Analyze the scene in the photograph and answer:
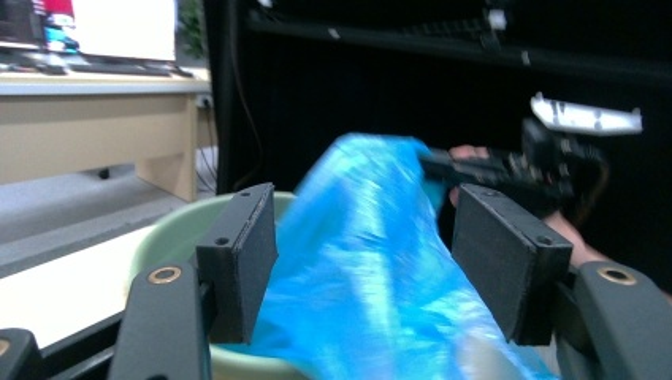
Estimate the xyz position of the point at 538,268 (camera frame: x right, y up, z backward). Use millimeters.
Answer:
(42, -16, -71)

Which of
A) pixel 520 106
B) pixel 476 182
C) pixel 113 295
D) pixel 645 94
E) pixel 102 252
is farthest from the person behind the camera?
pixel 520 106

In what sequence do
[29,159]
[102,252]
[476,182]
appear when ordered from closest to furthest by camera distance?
[476,182] → [102,252] → [29,159]

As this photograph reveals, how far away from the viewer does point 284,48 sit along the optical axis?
152.1 cm

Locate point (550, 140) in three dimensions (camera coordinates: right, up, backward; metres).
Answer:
(0.178, 0.041, -0.284)

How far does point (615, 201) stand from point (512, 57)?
0.526m

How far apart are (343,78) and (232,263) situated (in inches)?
55.75

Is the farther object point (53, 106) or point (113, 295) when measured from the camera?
point (53, 106)

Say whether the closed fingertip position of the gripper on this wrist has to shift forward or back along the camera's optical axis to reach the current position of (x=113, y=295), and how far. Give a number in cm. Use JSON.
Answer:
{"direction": "forward", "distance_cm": 34.6}

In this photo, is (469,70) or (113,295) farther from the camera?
(469,70)

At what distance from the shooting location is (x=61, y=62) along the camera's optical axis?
158.2cm

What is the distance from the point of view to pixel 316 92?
4.904 feet

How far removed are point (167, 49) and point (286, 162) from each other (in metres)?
1.085

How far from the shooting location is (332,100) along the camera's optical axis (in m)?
1.463

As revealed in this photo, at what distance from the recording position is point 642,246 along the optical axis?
99.7 centimetres

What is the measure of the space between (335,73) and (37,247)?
151.0cm

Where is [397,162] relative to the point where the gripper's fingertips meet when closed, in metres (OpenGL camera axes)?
(0.043, 0.031, -0.183)

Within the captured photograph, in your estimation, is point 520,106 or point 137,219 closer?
point 520,106

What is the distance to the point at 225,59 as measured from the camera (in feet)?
5.061

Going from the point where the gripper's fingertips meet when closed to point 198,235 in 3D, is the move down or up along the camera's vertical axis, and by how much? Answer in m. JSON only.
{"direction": "down", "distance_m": 0.033}

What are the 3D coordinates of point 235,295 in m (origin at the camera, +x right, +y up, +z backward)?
(-0.021, -0.022, -0.072)

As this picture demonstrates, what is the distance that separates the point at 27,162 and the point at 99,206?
59.1cm

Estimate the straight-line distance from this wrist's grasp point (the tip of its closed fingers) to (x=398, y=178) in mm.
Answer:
175

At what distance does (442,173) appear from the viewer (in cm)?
31.2

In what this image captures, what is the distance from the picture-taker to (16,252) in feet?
4.778

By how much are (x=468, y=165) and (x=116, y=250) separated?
54.2 cm

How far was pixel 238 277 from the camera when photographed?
72mm
